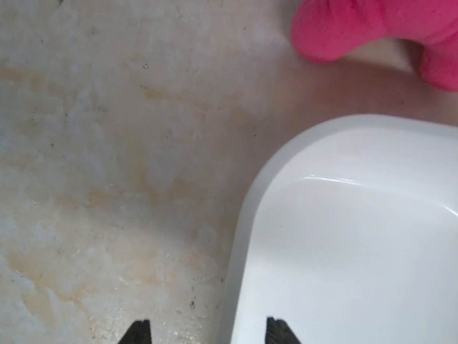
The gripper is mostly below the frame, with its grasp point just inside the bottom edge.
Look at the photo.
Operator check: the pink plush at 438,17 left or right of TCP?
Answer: Right.
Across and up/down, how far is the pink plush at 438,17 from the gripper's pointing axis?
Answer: Right by 9.2 cm, then up by 9.7 cm.
